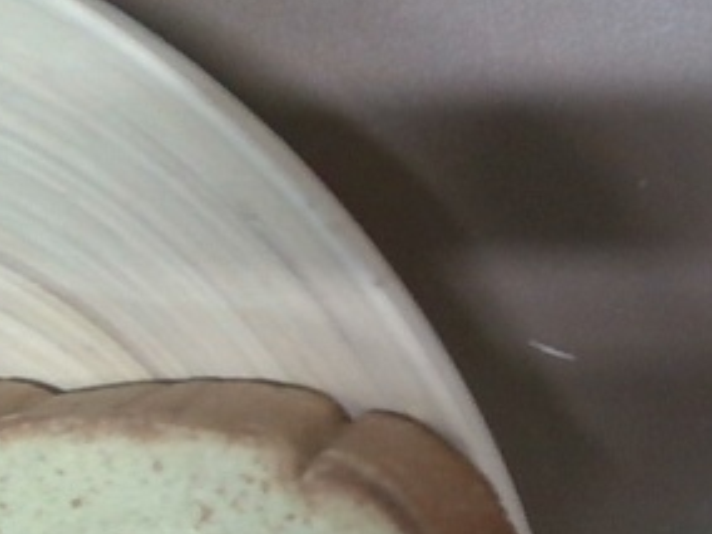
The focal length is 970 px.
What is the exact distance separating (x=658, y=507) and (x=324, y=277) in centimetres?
8.2

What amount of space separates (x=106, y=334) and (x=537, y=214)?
0.085 meters

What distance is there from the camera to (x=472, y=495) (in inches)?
5.69

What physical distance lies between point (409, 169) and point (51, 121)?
63mm

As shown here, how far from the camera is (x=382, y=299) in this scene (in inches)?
6.29

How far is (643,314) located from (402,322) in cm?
5.0

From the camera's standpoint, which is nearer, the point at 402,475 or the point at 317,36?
the point at 402,475

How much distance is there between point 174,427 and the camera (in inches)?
6.14

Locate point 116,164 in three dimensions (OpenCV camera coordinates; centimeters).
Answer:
(-4.0, -1.8, 17.8)

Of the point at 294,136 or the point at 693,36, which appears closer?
the point at 693,36

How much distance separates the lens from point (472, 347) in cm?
19.0

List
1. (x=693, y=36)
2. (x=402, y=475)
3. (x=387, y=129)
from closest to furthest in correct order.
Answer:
(x=402, y=475), (x=693, y=36), (x=387, y=129)

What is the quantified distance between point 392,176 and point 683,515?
88 mm

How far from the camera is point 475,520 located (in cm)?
14.1

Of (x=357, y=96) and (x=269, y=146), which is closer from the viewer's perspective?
(x=269, y=146)

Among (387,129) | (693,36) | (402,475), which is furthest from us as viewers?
(387,129)

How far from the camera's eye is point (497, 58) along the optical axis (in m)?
0.176

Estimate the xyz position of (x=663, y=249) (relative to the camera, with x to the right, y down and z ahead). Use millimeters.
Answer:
(57, -3, 174)

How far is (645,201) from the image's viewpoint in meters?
0.173

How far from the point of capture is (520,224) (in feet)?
0.596

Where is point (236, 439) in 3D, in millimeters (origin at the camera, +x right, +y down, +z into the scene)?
(-17, 26, 150)

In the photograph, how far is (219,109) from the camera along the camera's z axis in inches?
6.56

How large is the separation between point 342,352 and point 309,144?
0.045m
